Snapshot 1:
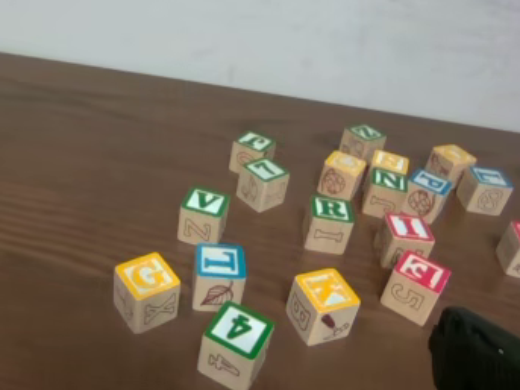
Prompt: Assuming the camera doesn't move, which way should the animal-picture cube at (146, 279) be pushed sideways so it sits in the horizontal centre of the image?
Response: right

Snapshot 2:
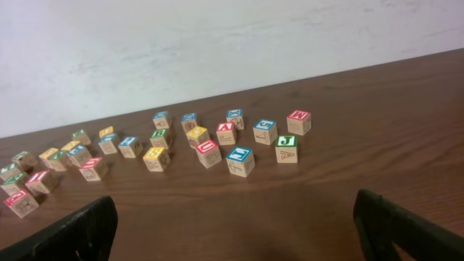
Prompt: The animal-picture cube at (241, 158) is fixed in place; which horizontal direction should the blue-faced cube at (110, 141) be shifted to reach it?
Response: right

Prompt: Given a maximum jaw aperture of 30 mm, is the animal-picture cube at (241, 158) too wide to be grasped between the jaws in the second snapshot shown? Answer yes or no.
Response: yes

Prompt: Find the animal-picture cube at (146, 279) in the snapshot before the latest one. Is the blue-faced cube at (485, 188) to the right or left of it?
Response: right

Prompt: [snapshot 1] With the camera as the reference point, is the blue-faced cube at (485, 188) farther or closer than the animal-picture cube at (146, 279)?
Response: farther

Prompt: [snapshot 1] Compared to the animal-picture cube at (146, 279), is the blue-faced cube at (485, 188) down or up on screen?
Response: up

